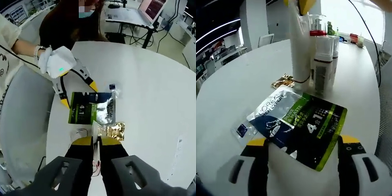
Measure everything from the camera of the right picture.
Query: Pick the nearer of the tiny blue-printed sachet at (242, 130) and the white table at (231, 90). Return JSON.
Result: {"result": "tiny blue-printed sachet"}
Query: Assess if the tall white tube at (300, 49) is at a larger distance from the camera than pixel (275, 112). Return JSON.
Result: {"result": false}
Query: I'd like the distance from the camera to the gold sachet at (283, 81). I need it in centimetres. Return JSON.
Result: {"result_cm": 23.2}
